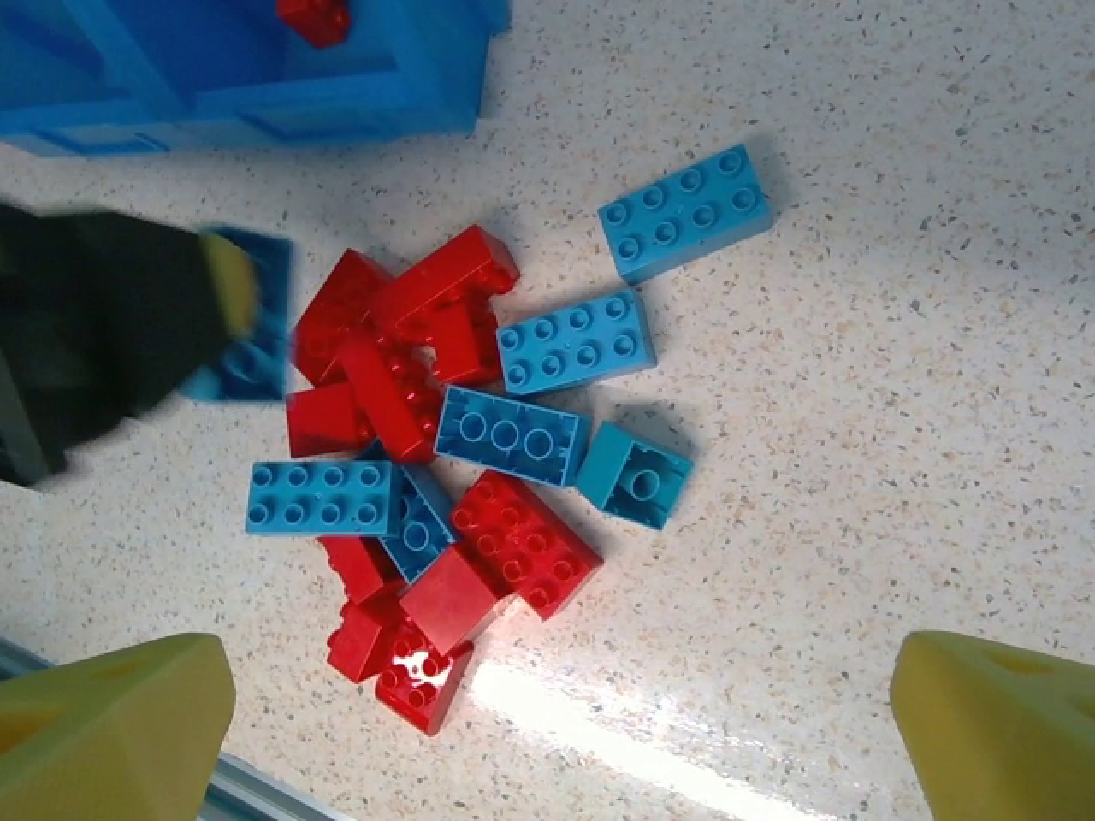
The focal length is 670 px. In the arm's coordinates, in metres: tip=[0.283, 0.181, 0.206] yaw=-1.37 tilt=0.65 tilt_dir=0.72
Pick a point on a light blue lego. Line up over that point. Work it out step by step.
Light blue lego: pixel (693, 212)
Where the gripper would land: (726, 542)
Error right in the picture ≈ -0.006 m
Error up in the picture ≈ 0.131 m
Picture right, in the arm's axes = (cos(yaw), sin(yaw)) = (cos(-1.37), sin(-1.37)) = (0.199, -0.980)
Picture up, in the arm's axes = (-sin(yaw), cos(yaw)) = (0.980, 0.199)
Move = error right · picture right + error up · picture up = -0.006 · (0.199, -0.980) + 0.131 · (0.980, 0.199) = (0.127, 0.032) m
Target = tip + move = (0.283, 0.181) + (0.127, 0.032) = (0.410, 0.213) m
Distance to move = √(0.127² + 0.032²) = 0.131 m
Lined up to begin with (within 0.02 m)? 0.131 ≥ 0.02, so no
